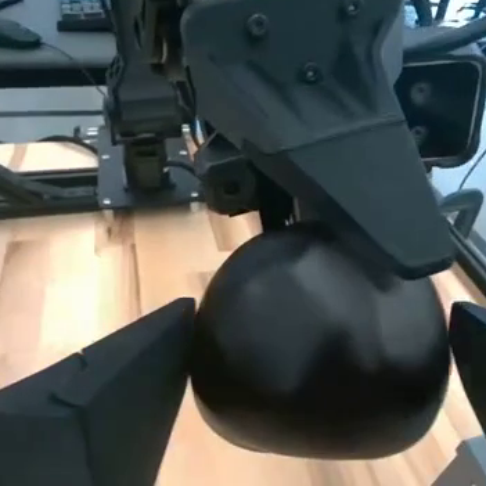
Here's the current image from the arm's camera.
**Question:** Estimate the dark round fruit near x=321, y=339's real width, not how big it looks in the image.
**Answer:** 0.055 meters.

